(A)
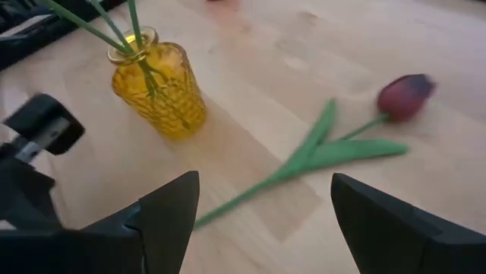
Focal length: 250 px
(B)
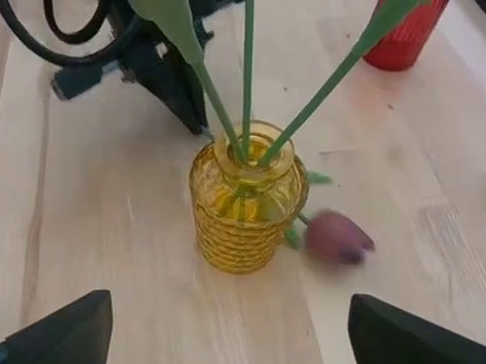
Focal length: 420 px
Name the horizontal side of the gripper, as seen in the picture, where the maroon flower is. right
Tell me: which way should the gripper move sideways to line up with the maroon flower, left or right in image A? right
